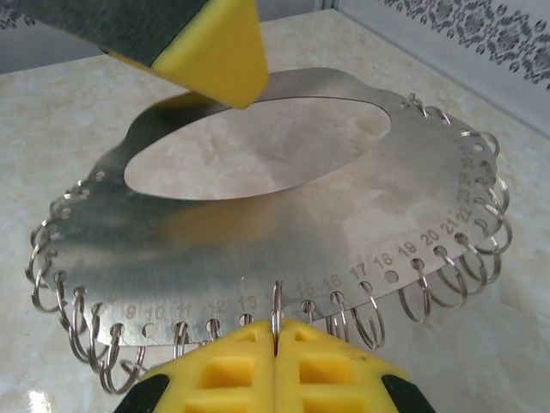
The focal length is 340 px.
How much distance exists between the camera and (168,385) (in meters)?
0.062

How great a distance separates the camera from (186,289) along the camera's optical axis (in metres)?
0.108

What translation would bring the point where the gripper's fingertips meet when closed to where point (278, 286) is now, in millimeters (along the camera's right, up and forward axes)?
(0, 12, 8)

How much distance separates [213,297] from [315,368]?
44 millimetres

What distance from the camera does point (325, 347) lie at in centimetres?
7.4

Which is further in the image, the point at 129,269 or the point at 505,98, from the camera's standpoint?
the point at 505,98

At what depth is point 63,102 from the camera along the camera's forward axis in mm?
457

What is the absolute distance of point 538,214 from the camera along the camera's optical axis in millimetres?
367

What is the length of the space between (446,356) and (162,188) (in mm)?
310

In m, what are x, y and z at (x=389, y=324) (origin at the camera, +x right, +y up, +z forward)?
(0.096, -0.096, 0.281)

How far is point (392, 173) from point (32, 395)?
0.923ft

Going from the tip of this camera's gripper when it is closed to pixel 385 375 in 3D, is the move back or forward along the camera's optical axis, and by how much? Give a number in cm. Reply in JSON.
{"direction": "back", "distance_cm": 3.0}

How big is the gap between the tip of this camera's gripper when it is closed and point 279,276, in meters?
0.020

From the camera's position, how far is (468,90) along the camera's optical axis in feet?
1.742

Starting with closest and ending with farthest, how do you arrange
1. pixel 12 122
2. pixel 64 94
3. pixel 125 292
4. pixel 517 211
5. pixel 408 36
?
pixel 125 292, pixel 517 211, pixel 12 122, pixel 64 94, pixel 408 36

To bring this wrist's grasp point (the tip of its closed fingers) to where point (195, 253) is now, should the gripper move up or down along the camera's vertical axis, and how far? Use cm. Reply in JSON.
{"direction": "up", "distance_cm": 2.1}

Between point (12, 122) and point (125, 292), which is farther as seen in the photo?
point (12, 122)

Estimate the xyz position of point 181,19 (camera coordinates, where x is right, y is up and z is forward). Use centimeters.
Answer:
(-2.3, 4.7, 8.2)

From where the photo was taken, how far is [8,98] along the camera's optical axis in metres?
0.456

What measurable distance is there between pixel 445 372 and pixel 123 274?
0.843 feet

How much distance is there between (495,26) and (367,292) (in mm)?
575

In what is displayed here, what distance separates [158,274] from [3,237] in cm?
30.0

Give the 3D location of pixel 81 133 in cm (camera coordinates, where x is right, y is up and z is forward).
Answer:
(-24.1, 9.5, 41.7)

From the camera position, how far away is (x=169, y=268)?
11.2 centimetres

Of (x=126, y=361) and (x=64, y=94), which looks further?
(x=64, y=94)

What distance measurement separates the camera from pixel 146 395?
0.059 m

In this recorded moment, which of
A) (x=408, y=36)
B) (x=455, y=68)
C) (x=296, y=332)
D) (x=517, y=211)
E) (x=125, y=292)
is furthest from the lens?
(x=408, y=36)
